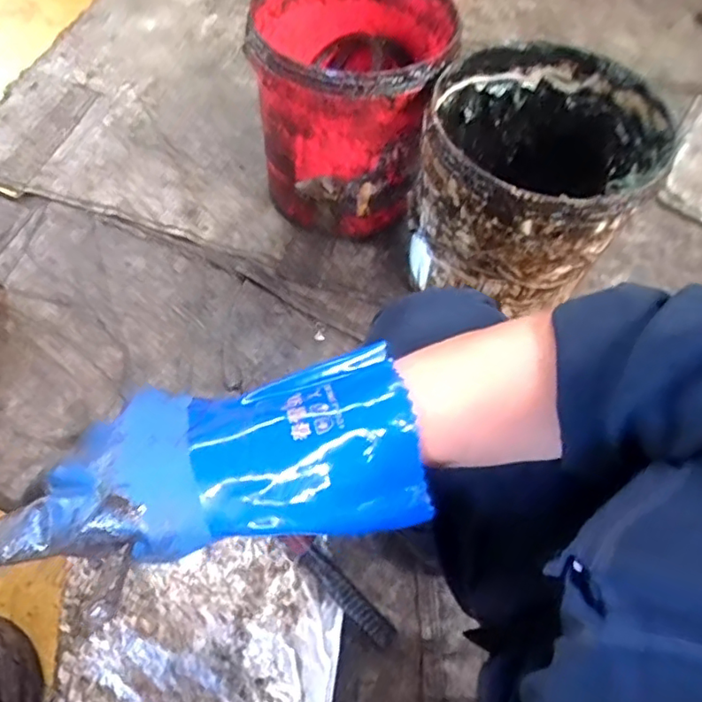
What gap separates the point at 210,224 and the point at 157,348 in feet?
0.825

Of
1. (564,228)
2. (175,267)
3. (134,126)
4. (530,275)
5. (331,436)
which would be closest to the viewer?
(331,436)

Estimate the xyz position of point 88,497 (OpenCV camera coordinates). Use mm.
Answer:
(-131, 73, 292)

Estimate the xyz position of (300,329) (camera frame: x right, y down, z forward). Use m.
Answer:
(-0.079, -0.034, 0.914)

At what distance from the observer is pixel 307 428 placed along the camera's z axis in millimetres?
308

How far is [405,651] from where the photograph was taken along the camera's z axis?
737 millimetres

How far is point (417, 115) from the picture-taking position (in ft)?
2.665

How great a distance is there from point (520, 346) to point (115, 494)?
0.229m

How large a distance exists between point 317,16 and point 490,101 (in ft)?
1.075

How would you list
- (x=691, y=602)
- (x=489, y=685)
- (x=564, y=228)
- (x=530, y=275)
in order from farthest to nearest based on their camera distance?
(x=530, y=275)
(x=564, y=228)
(x=489, y=685)
(x=691, y=602)

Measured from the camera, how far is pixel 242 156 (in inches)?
42.97

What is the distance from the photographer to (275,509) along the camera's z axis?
12.18 inches

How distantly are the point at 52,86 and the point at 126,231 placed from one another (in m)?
0.421

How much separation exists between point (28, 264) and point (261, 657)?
71.5cm

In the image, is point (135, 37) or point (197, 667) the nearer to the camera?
point (197, 667)

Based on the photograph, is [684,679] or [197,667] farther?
[197,667]

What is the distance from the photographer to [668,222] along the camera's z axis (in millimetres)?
1061

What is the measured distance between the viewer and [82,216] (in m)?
1.007

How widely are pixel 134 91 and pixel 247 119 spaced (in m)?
0.266

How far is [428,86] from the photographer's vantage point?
30.89 inches

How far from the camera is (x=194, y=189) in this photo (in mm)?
1040

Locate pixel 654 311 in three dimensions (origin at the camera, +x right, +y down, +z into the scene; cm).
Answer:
(16.3, -2.2, 32.3)

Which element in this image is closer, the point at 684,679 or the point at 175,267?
the point at 684,679
